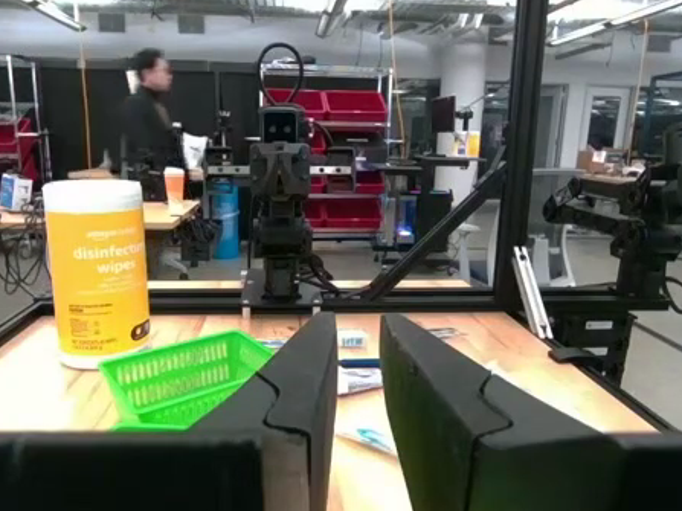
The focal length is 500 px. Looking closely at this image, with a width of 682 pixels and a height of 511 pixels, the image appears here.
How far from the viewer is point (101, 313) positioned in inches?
21.45

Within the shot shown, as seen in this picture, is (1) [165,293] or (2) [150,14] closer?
(1) [165,293]

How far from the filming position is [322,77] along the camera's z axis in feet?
14.819

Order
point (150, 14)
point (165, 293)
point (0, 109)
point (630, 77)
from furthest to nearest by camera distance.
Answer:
point (630, 77), point (150, 14), point (0, 109), point (165, 293)

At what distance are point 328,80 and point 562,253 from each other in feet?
9.037

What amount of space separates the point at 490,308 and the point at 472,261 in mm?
2212

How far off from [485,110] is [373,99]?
1.089 meters

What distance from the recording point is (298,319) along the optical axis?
0.736m

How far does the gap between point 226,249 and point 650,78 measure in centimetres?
430.2

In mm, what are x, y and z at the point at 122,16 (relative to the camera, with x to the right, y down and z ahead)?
(-2051, -2252, 4498)

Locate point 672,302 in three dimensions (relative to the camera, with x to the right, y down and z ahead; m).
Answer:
(0.544, 0.078, 0.836)

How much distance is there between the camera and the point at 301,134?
2.072ft

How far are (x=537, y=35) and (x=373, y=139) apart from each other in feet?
12.298

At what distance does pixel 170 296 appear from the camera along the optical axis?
30.51 inches

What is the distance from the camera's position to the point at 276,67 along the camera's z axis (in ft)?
14.651

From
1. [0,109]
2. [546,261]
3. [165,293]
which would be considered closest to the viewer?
[165,293]

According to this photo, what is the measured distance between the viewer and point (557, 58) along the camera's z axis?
4833mm

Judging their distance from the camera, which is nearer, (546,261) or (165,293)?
(165,293)

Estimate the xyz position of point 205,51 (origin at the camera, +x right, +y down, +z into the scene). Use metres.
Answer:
(-1.295, -1.947, 4.616)

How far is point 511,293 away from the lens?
0.796 meters

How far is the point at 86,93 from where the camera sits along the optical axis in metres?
4.329

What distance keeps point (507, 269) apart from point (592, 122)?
4838mm
